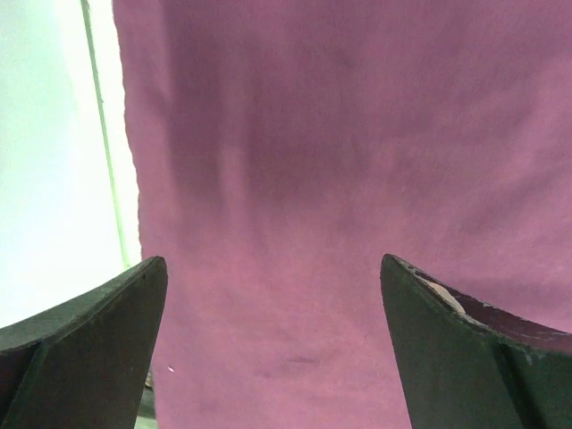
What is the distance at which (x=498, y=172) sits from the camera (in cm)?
16.4

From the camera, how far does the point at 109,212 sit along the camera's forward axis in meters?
0.229

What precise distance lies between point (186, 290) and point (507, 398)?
175 mm

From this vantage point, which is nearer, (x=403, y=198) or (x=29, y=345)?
(x=29, y=345)

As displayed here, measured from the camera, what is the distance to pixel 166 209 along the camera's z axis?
0.627ft

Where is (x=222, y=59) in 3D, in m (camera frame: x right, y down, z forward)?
(-0.026, -0.063, 0.155)

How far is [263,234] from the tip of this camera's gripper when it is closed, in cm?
4.3

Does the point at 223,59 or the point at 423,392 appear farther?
the point at 223,59

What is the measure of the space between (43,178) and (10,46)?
0.197ft

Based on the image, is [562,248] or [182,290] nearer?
[562,248]

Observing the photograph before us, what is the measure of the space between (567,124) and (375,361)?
15.0cm

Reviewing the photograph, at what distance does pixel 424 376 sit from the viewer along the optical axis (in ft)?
0.344

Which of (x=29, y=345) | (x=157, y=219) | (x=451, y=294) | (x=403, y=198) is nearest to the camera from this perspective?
(x=29, y=345)

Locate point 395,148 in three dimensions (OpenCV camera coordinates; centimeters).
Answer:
(4.6, -2.8, 16.4)

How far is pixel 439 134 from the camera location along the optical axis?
159mm

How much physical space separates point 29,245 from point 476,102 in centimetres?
21.3

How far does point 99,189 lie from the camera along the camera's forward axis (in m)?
0.218

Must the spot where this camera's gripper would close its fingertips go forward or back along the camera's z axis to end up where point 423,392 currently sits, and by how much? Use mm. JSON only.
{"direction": "back", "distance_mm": 43}

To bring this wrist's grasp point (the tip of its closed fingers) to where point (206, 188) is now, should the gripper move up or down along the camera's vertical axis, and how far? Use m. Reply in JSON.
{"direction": "up", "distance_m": 0.032}

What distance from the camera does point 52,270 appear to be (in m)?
0.207

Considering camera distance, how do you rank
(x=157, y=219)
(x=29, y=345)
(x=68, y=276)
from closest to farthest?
(x=29, y=345), (x=157, y=219), (x=68, y=276)

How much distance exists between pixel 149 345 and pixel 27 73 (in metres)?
0.128

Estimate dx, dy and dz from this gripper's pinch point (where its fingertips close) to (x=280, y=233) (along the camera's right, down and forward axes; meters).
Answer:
(0.003, -0.010, 0.041)

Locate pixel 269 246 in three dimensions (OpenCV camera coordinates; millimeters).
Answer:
(-8, 16, 194)

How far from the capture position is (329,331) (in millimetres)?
215

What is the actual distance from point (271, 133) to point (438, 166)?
7.3 cm

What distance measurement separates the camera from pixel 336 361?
0.225m
